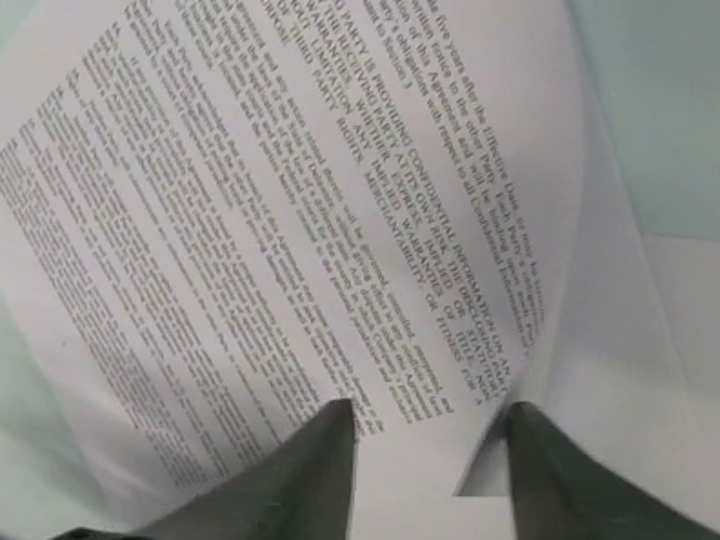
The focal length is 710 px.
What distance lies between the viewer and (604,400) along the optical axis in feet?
0.660

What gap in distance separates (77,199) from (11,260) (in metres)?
0.069

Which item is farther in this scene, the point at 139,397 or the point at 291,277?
the point at 139,397

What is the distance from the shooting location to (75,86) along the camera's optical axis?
0.963 feet

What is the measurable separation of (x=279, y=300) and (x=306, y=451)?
0.153 metres

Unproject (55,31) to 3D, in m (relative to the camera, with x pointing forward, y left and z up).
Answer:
(0.293, 0.115, 0.090)

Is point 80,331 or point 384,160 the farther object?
point 80,331

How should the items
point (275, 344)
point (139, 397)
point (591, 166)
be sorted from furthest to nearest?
1. point (139, 397)
2. point (275, 344)
3. point (591, 166)

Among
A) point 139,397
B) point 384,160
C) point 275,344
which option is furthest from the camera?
point 139,397

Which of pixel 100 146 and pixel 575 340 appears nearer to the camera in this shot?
pixel 575 340

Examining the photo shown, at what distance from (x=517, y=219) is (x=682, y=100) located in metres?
0.053

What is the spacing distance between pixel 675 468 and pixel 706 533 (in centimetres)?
13.1

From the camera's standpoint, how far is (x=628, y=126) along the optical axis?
178 mm

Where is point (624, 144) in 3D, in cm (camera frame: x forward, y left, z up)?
(17.9, -6.6, 3.2)

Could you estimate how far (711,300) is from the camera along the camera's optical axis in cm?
17.6

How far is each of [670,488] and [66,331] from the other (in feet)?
0.895

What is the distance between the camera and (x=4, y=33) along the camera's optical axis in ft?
1.022

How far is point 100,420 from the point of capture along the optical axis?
13.91 inches

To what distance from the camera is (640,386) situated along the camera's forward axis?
0.635 ft

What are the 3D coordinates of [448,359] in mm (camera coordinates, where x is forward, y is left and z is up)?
(228, -28, -28)

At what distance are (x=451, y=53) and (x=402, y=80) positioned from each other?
0.057 ft

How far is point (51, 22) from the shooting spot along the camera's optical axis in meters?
0.292

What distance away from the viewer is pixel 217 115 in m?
0.254
